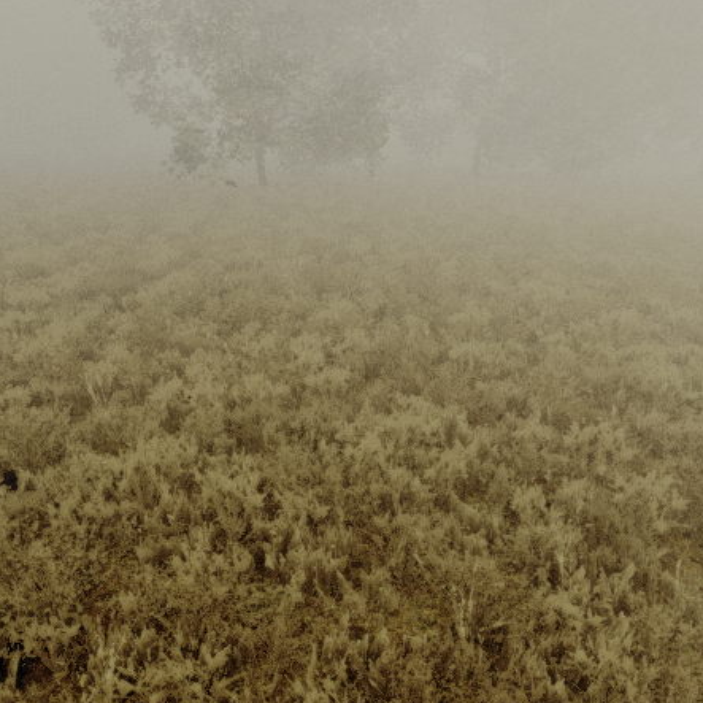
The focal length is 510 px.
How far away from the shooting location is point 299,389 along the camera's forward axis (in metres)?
6.54

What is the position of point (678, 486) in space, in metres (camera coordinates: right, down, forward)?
(2.77, 1.13, 4.78)

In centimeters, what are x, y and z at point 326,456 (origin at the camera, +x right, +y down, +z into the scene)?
(-28, 99, 500)

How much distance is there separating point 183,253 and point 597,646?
1160 cm

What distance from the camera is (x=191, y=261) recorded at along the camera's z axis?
1141 centimetres

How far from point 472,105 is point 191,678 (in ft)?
89.0

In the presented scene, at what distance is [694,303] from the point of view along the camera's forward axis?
9.68 metres

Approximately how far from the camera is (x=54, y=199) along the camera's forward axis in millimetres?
18834

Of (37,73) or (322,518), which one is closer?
(322,518)

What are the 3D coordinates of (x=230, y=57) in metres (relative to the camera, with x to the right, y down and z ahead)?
(-4.84, -11.67, 18.92)

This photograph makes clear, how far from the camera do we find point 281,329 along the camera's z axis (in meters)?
8.22

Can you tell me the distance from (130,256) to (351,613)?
30.2 ft

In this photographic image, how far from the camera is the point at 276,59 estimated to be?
18.5 meters

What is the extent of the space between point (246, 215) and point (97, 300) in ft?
28.9

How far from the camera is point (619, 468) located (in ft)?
16.8

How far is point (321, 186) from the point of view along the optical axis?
24.0 meters

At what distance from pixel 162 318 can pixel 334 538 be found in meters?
5.40

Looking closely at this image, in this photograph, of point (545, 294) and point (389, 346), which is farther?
point (545, 294)

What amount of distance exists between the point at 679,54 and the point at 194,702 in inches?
1159

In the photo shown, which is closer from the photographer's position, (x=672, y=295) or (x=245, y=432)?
(x=245, y=432)

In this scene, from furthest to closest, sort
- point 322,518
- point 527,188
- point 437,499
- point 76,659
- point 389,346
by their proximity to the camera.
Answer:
point 527,188 → point 389,346 → point 437,499 → point 322,518 → point 76,659

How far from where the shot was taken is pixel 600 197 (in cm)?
2175

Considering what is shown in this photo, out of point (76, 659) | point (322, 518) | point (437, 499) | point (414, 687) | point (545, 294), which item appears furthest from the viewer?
point (545, 294)
